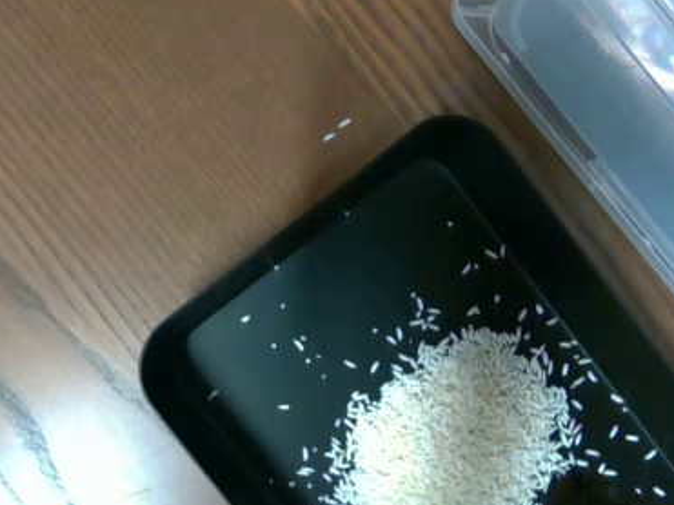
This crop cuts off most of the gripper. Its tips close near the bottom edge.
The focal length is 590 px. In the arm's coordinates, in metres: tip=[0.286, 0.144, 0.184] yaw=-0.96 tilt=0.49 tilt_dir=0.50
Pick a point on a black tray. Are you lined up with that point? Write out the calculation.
Black tray: pixel (444, 202)
Going straight down, the gripper lands at: (237, 377)
Offset right in the image ≈ 0.101 m
Offset up in the image ≈ 0.087 m
Image right, in the arm's axes = (cos(yaw), sin(yaw)) = (cos(-0.96), sin(-0.96)) = (0.574, -0.819)
Image up, in the arm's axes = (-sin(yaw), cos(yaw)) = (0.819, 0.574)
Move = offset right × image right + offset up × image up = 0.101 × (0.574, -0.819) + 0.087 × (0.819, 0.574) = (0.129, -0.033) m
New position = tip + move = (0.286, 0.144) + (0.129, -0.033) = (0.415, 0.111) m
Distance to move = √(0.129² + (-0.033)²) = 0.133 m
Lined up (within 0.02 m)? 0.133 ≥ 0.02, so no
